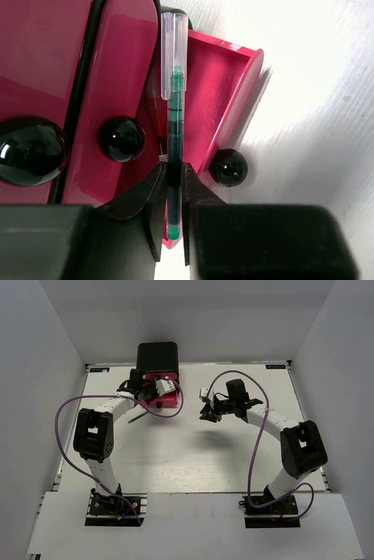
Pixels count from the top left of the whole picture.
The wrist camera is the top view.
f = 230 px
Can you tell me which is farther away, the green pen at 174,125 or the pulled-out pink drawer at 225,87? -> The pulled-out pink drawer is further away.
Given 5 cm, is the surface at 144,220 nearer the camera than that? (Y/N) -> N
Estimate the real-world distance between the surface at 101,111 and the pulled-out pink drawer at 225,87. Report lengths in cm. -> ~10.8 cm
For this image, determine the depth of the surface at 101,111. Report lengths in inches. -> It's roughly 5.5 in from the lens.
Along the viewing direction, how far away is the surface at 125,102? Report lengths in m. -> The surface at 125,102 sits about 0.156 m away.
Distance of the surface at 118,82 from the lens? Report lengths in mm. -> The surface at 118,82 sits about 143 mm away.
